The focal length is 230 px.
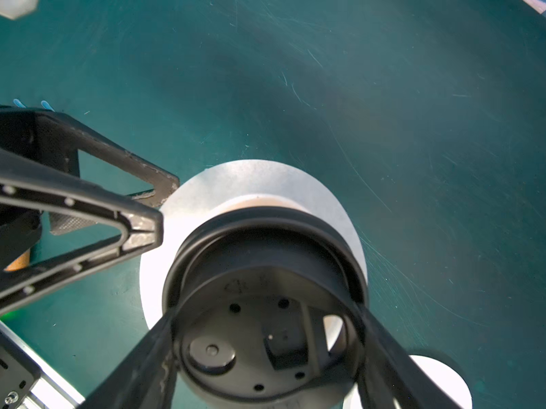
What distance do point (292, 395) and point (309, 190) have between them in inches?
3.35

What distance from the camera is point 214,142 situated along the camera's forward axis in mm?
293

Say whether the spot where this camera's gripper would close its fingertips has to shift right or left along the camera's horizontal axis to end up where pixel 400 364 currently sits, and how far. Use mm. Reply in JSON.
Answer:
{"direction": "right", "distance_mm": 38}

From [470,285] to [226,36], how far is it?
43.4 centimetres

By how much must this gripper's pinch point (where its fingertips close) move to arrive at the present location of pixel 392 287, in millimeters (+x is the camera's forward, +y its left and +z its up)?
(210, -152, -51)

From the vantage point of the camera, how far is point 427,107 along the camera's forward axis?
30.4 centimetres

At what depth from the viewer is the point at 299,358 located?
0.090 metres

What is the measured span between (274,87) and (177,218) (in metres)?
0.234

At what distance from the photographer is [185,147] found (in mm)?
292

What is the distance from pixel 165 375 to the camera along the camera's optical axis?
8.0cm

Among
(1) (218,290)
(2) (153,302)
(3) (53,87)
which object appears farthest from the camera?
(3) (53,87)

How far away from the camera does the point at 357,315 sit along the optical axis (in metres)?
0.086

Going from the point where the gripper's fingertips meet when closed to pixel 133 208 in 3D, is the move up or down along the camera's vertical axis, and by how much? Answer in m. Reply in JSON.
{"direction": "up", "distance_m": 0.047}

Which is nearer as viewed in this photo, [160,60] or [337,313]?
[337,313]

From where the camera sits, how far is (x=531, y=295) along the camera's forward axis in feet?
1.029

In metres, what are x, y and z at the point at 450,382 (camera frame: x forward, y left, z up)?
(0.311, -0.223, -0.210)

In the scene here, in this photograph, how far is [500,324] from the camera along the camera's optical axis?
12.32 inches

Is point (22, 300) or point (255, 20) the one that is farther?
point (255, 20)

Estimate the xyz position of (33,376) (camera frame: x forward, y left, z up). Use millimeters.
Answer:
(286, 310, -208)

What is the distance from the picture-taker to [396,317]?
30.7 centimetres

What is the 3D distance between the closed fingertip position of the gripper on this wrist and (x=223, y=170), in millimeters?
76

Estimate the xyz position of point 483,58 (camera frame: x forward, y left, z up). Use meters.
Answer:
(0.305, -0.270, 0.175)

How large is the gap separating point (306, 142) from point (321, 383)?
0.826 feet

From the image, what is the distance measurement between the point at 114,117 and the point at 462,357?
1.752ft

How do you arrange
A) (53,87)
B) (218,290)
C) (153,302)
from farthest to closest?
(53,87) → (153,302) → (218,290)

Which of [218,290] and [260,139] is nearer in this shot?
[218,290]

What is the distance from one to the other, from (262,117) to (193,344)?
26.2 centimetres
